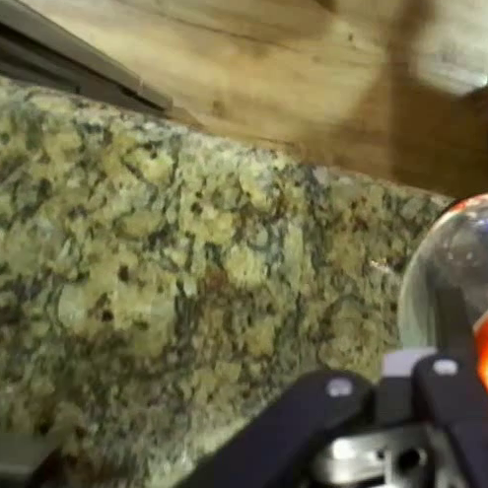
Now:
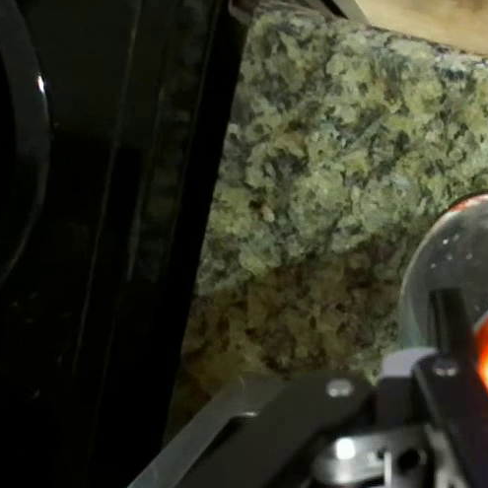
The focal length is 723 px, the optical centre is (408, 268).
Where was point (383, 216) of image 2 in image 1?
[29, 256]
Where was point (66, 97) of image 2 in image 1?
out of view
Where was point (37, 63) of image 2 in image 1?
out of view
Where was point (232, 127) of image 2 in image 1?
out of view
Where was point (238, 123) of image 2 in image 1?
out of view
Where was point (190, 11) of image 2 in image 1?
out of view
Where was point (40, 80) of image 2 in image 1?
out of view
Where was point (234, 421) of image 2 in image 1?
out of view
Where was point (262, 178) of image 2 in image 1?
out of view
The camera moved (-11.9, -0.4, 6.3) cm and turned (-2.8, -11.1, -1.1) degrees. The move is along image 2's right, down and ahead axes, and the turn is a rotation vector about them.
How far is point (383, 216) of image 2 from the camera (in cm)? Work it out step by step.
In image 1: (29, 256)
Lens distortion: small
Corrected for the turn = (29, 256) rotated by (2.8, 11.1, 1.1) degrees = (193, 217)
Parallax in x = 193 - 383 = -190 px
Pixels from centre = 193 - 408 = -215 px
Depth = (focal length * move right - pixels from centre * move ahead) / parallax = (723 * (-11.9) - (-215) * 6.3) / (-190) = (-8603.7 - (-1354.5)) / (-190) = -7249.2 / (-190) = 38.2 cm
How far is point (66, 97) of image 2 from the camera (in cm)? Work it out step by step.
In image 1: out of view, so can't triangulate
Depth ≈ 32.9 cm
